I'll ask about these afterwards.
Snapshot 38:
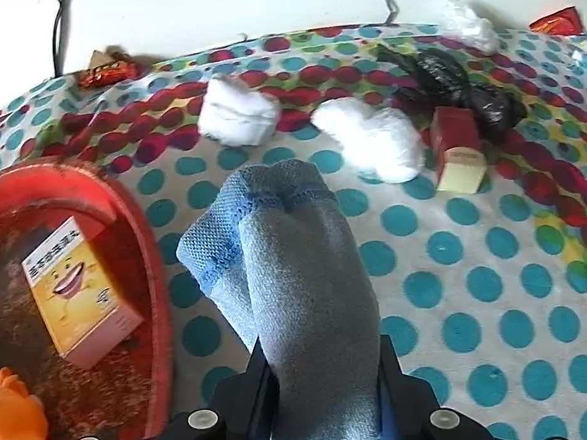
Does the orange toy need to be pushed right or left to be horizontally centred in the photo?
Right
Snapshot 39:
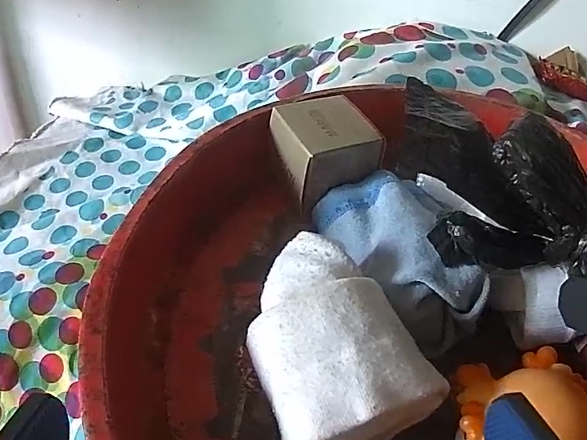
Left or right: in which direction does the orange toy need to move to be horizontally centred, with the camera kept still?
Left
